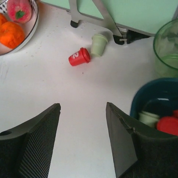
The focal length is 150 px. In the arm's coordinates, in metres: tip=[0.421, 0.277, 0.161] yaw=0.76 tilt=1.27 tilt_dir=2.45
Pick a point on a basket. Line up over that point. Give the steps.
Basket: at (165, 86)
Where the gripper would land: (107, 125)
Error right in the image ~ 0.103 m
Error up in the image ~ 0.047 m
Image right, in the arm's axes = (cos(yaw), sin(yaw)) = (cos(0.76), sin(0.76)) = (0.725, 0.689)
Image up, in the arm's axes = (-sin(yaw), cos(yaw)) = (-0.689, 0.725)
Move = error right * image right + error up * image up = 0.103 * (0.725, 0.689) + 0.047 * (-0.689, 0.725) = (0.042, 0.105) m
Goal = tip + move = (0.421, 0.277) + (0.042, 0.105) = (0.463, 0.382) m
Length of the move = sqrt(0.042**2 + 0.105**2) = 0.113 m
Already lined up (within 0.02 m)? 0.113 >= 0.02, so no
